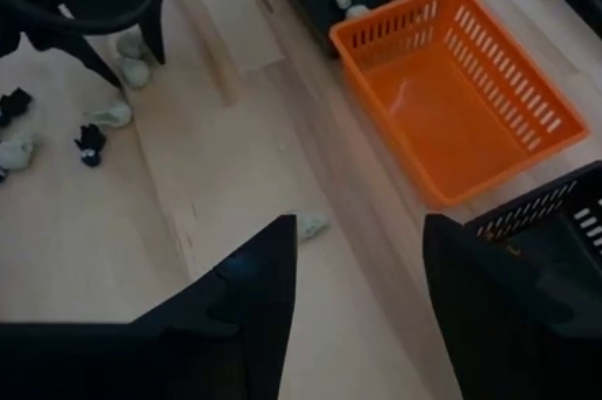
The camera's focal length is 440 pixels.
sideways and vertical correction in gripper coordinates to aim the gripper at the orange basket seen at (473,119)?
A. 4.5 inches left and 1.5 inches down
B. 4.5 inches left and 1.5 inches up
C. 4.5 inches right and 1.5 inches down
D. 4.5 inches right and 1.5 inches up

C

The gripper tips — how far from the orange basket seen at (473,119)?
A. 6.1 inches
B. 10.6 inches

B

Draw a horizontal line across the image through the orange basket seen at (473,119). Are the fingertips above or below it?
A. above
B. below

B

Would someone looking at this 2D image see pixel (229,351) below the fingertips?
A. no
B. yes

B

